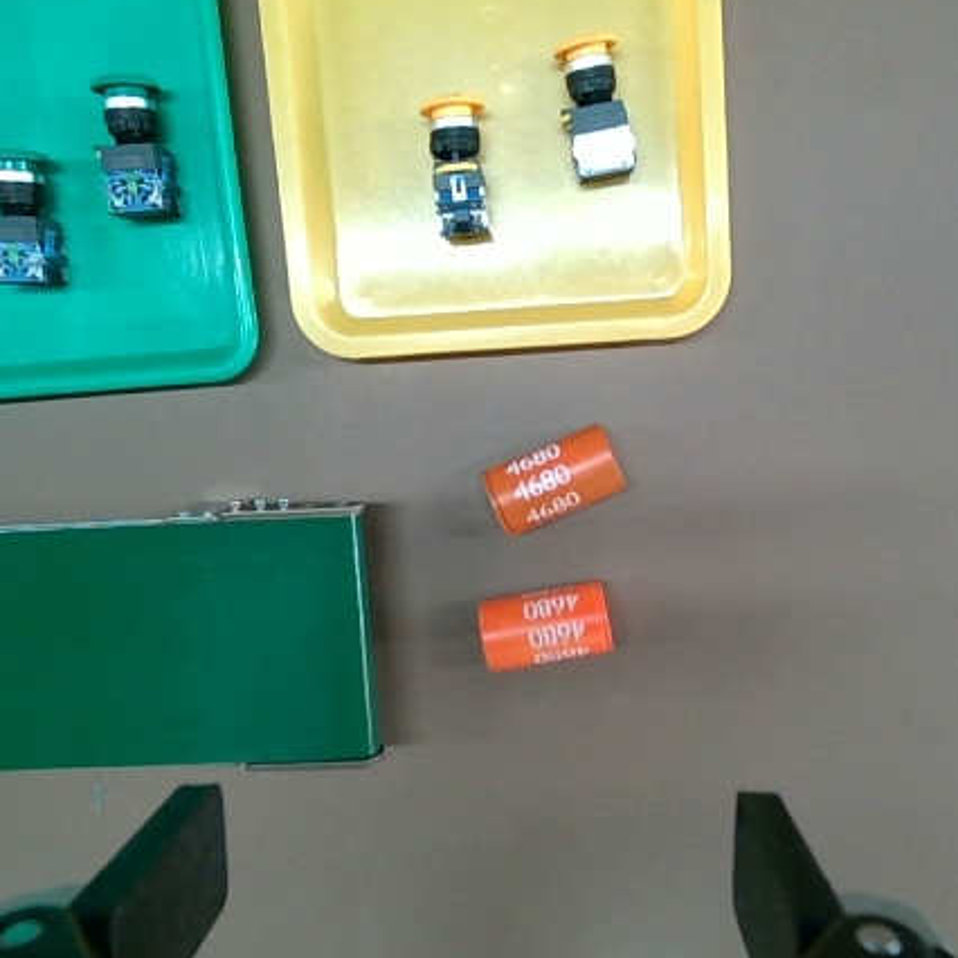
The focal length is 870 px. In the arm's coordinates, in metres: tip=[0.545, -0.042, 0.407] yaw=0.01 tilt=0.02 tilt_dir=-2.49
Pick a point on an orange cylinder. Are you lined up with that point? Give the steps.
Orange cylinder: at (567, 475)
Spot straight below the gripper: (532, 511)
Gap right in the image ≈ 0.023 m
Gap up in the image ≈ 0.023 m
Image right, in the arm's axes = (cos(yaw), sin(yaw)) = (cos(0.01), sin(0.01)) = (1.000, 0.010)
Image up, in the arm's axes = (-sin(yaw), cos(yaw)) = (-0.010, 1.000)
Move = gap right × image right + gap up × image up = 0.023 × (1.000, 0.010) + 0.023 × (-0.010, 1.000) = (0.023, 0.023) m
Goal = tip + move = (0.545, -0.042) + (0.023, 0.023) = (0.568, -0.019) m
Distance to move = √(0.023² + 0.023²) = 0.033 m
Lined up (within 0.02 m)? 0.033 ≥ 0.02, so no
